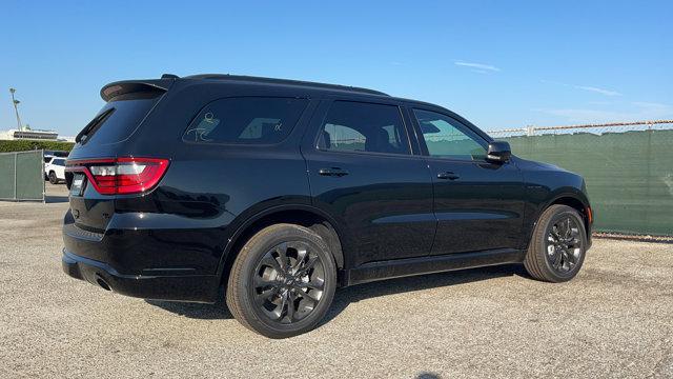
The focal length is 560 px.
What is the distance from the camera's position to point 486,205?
16.5ft

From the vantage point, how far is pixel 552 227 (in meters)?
5.52

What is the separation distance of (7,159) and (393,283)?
17.0 meters

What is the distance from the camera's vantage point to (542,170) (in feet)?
18.2

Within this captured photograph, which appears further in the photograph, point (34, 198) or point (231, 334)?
point (34, 198)

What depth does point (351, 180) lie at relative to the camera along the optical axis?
4172 mm

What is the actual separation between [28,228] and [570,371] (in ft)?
32.6

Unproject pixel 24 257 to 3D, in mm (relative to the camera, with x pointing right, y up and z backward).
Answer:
(-3931, -855, -7102)

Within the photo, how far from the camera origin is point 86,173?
3.68 m

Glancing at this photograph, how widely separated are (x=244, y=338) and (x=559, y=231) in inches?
134

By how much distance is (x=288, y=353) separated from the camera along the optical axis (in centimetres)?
356

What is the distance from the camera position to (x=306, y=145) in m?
4.09

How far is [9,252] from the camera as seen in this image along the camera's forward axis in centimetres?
754

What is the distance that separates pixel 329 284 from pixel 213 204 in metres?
1.04

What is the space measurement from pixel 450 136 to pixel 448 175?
2.63 feet

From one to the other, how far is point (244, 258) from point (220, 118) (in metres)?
0.97

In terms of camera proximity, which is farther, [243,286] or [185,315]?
[185,315]

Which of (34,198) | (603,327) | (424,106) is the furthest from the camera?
(34,198)

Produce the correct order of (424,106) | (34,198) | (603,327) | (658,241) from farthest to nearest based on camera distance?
(34,198)
(658,241)
(424,106)
(603,327)

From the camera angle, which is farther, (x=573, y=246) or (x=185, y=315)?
(x=573, y=246)

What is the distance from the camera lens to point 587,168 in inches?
362

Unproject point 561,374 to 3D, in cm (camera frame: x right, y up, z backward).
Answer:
(127, -105, -319)

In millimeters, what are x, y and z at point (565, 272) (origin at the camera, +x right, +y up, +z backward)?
(2262, -816, -5570)
